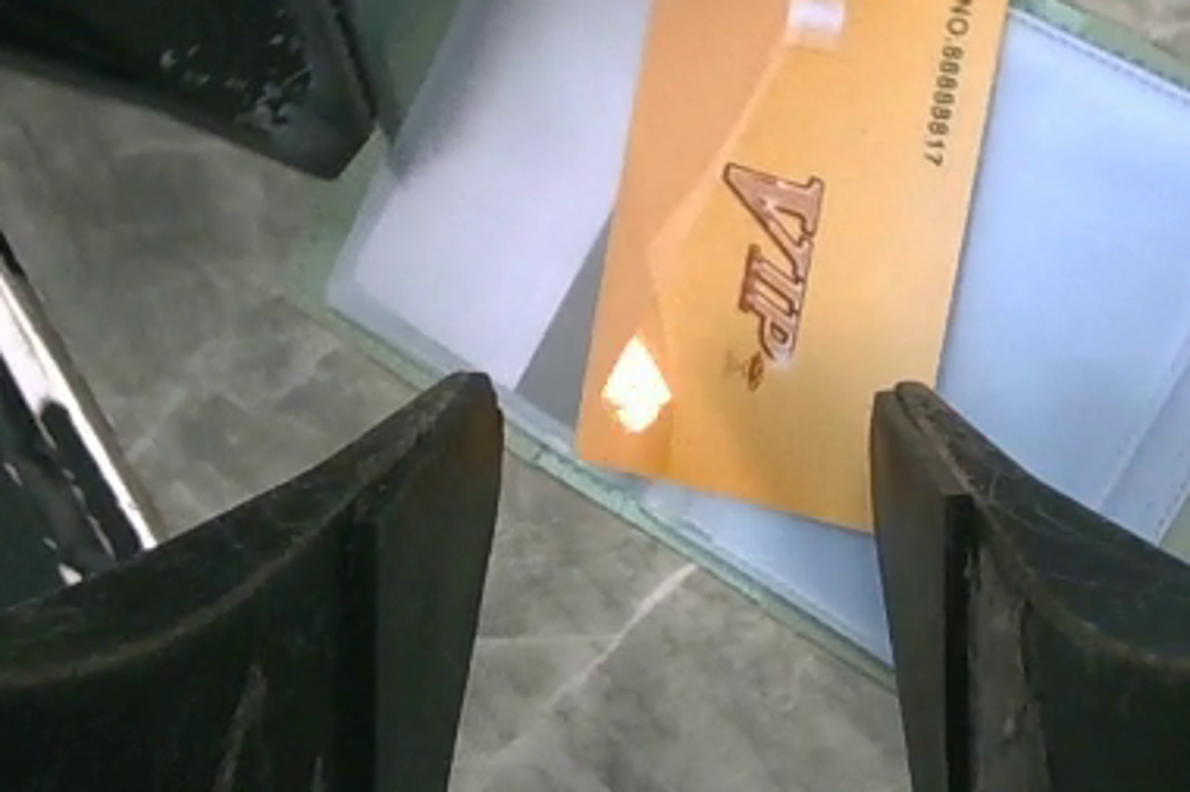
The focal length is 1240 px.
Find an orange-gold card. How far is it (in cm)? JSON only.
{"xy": [815, 86], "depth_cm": 18.8}
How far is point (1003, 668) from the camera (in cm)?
9.2
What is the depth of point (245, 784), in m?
0.079
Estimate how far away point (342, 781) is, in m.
0.099
